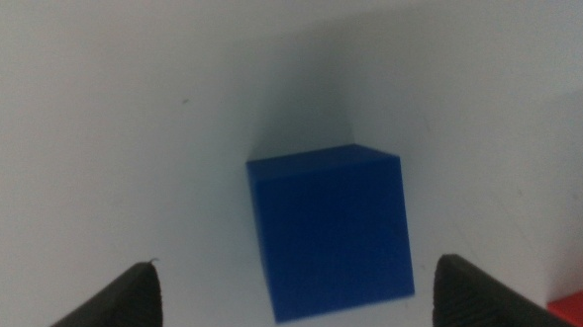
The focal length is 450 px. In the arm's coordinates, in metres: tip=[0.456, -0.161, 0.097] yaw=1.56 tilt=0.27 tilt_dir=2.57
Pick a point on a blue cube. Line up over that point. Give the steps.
Blue cube: at (331, 232)
Going straight down, the gripper lands at: (283, 253)
Gap right in the image ≈ 0.017 m
Gap up in the image ≈ 0.006 m
Image right, in the arm's axes = (cos(yaw), sin(yaw)) = (cos(1.56), sin(1.56)) = (0.011, 1.000)
Image up, in the arm's axes = (-sin(yaw), cos(yaw)) = (-1.000, 0.011)
Move = gap right × image right + gap up × image up = 0.017 × (0.011, 1.000) + 0.006 × (-1.000, 0.011) = (-0.006, 0.017) m
Goal = tip + move = (0.456, -0.161) + (-0.006, 0.017) = (0.450, -0.144) m
Distance to move = √((-0.006)² + 0.017²) = 0.018 m
Lined up already (within 0.02 m)? 0.018 < 0.02, so yes
